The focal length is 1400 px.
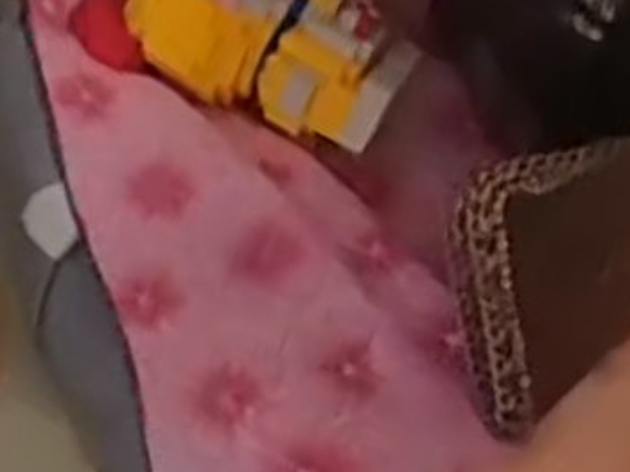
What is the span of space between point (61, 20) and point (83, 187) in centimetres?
7.5

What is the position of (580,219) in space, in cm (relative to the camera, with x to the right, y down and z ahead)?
(9.2, -0.5, 49.5)

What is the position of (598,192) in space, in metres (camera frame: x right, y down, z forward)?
(0.097, -0.014, 0.493)

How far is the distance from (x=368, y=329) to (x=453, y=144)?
9.6 centimetres

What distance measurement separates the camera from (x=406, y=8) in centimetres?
61.6

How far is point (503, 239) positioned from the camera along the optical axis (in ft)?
1.628

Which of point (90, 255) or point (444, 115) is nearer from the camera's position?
point (90, 255)

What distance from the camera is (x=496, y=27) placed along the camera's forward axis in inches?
22.22

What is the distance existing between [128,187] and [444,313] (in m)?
0.126

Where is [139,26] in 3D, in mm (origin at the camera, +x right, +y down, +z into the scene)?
(-66, -79, 535)

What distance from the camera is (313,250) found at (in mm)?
513

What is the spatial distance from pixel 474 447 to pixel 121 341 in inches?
5.24

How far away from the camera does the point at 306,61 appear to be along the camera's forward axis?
1.749 feet

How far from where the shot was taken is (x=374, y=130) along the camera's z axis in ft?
1.781

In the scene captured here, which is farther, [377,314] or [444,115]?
[444,115]

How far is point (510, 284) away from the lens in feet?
1.631

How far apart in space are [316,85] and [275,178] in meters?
0.037

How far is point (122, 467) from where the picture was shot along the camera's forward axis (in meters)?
0.484

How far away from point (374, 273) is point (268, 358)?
0.188ft

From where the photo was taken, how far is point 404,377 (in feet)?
1.685
